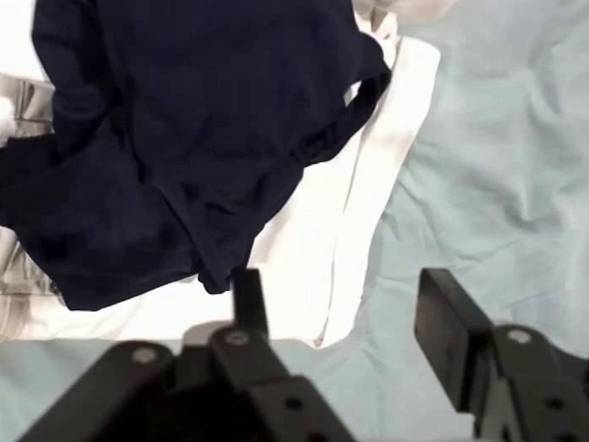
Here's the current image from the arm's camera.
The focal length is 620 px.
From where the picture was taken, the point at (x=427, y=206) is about 0.587 metres away.
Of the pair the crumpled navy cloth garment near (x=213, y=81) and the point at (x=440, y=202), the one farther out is the point at (x=440, y=202).
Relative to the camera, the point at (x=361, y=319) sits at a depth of 0.605 metres.
